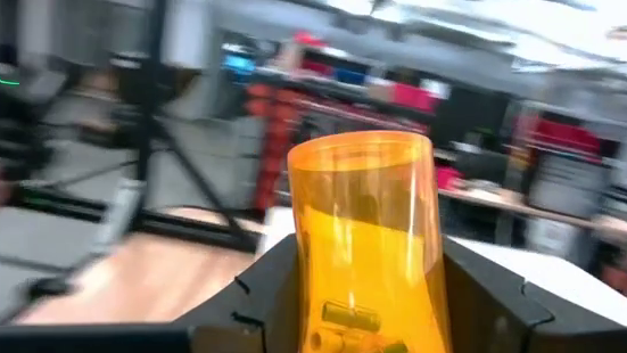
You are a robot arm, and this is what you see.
What's the depth of the orange vial seen at [365, 259] in this frame?
around 0.09 m
Is the point at [102, 205] less than 2 m away from where the picture was taken?
yes
Which object lies further away from the lens, the point at [412, 105] or the point at [139, 300]?
the point at [412, 105]
